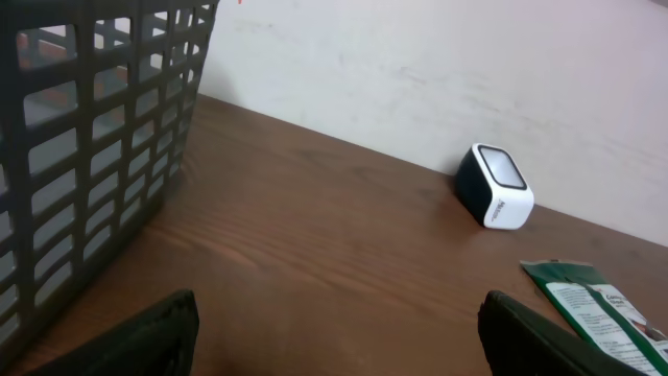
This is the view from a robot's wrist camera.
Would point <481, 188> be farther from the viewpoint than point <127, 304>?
Yes
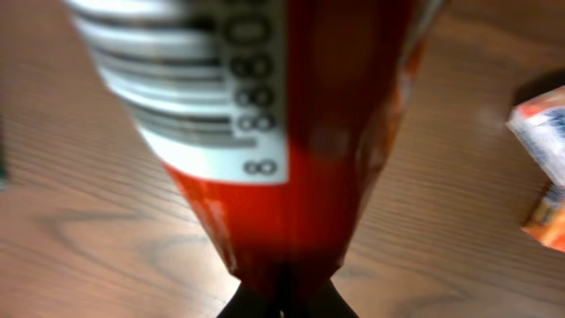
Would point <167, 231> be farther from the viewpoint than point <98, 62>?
Yes
